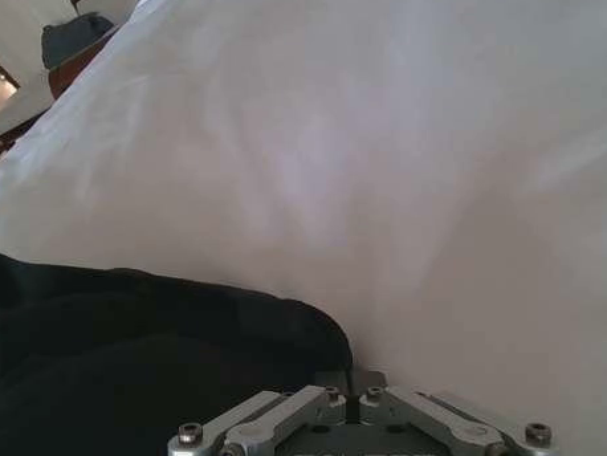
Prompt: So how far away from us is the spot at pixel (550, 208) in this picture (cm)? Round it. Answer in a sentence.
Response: I'd say 17 cm.

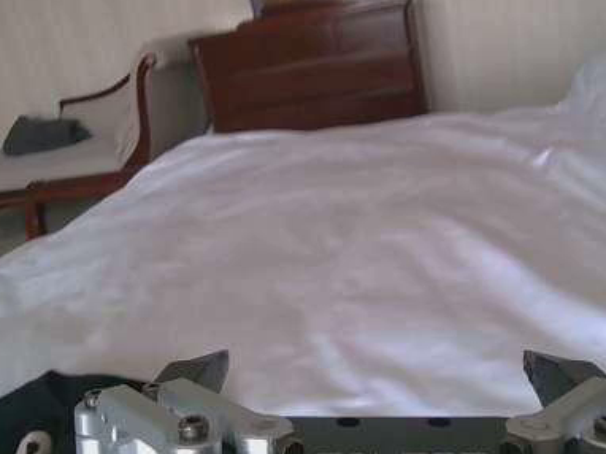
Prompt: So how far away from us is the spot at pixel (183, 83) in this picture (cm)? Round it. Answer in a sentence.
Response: I'd say 330 cm.

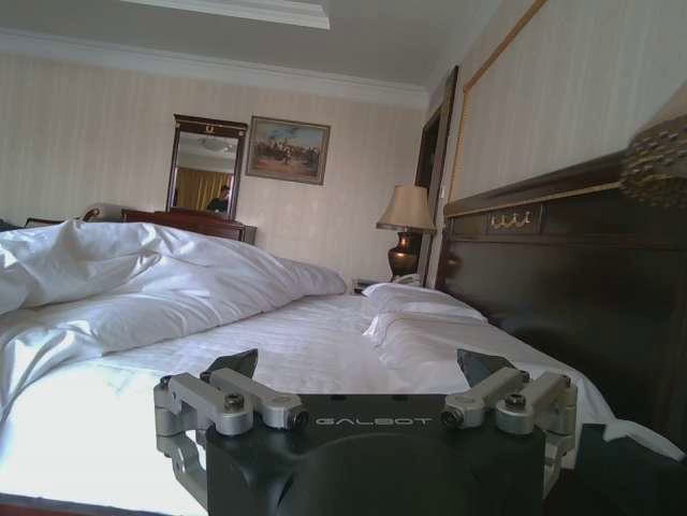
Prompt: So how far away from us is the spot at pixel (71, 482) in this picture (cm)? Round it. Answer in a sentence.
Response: I'd say 72 cm.

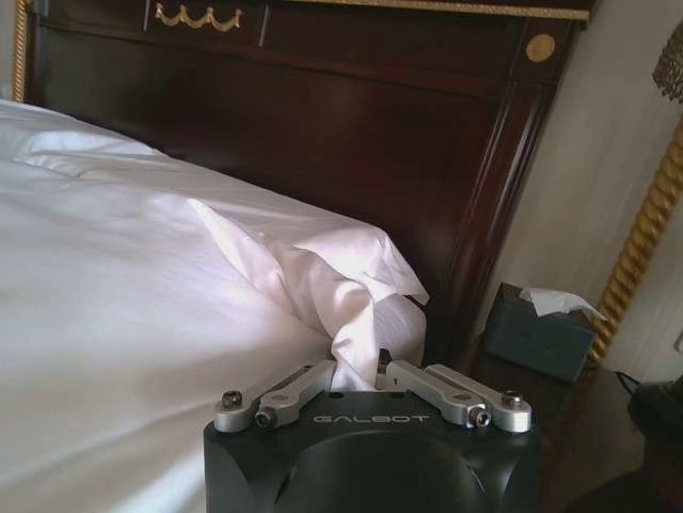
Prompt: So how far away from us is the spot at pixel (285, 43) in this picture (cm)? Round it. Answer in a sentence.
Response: I'd say 97 cm.

